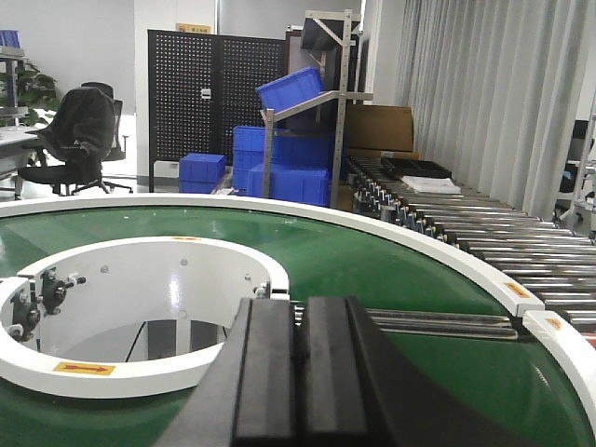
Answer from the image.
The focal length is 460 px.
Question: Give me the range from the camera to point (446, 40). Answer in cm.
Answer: The depth is 350.1 centimetres.

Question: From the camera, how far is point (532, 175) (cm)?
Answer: Roughly 230.9 centimetres.

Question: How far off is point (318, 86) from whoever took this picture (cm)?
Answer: About 269.7 centimetres from the camera.

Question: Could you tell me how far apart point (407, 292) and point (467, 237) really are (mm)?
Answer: Roughly 732 millimetres.

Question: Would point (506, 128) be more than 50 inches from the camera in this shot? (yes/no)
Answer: Yes.

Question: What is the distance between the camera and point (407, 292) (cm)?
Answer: It's 110.2 centimetres away.

